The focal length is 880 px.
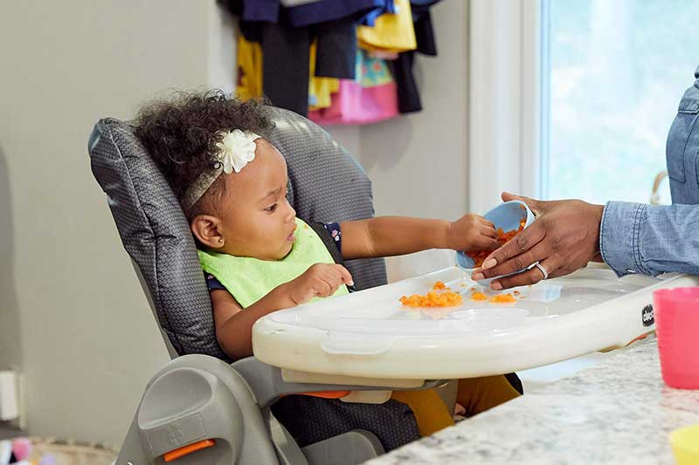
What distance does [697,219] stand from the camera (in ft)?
3.79

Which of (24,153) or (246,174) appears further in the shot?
(24,153)

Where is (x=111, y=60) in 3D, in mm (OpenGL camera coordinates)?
(-637, 461, -2355)

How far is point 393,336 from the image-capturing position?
92 centimetres

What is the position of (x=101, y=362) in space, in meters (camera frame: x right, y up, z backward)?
(-0.70, -0.37, -2.50)

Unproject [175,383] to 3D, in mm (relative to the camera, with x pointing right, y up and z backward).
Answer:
(-229, -199, -1158)

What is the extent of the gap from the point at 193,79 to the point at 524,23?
110cm

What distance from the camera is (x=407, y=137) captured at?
286 centimetres

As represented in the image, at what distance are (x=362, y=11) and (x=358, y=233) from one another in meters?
0.98

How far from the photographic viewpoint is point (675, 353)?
2.41 feet

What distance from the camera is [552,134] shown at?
2791mm

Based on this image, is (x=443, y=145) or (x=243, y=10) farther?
(x=443, y=145)

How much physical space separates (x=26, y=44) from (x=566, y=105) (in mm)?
1612

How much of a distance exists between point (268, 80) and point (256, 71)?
0.07 metres

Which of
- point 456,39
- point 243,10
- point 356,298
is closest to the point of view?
point 356,298

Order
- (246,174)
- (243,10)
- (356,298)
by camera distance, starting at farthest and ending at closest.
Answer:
(243,10) → (246,174) → (356,298)

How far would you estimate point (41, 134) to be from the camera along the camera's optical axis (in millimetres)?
2449

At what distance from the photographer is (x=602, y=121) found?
2.70 meters

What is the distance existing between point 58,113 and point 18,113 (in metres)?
0.13

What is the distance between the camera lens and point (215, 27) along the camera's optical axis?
227 centimetres

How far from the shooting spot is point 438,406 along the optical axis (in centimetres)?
123

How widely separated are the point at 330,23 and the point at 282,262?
1096mm
